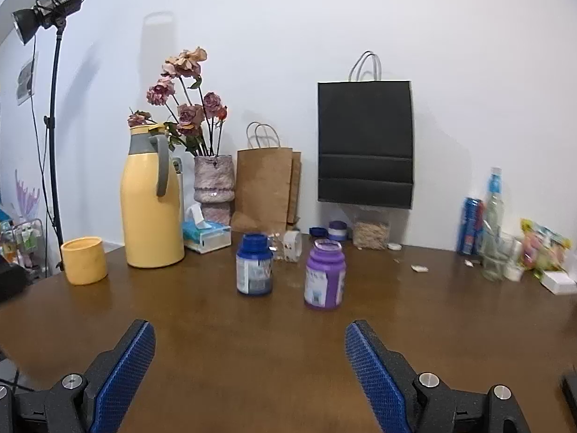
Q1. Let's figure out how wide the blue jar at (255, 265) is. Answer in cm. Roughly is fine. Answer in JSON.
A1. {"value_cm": 6}

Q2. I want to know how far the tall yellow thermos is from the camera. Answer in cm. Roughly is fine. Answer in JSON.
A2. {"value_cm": 56}

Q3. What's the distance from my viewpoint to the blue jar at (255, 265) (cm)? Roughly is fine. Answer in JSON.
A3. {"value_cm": 46}

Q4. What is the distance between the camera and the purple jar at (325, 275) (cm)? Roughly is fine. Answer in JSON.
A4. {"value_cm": 42}

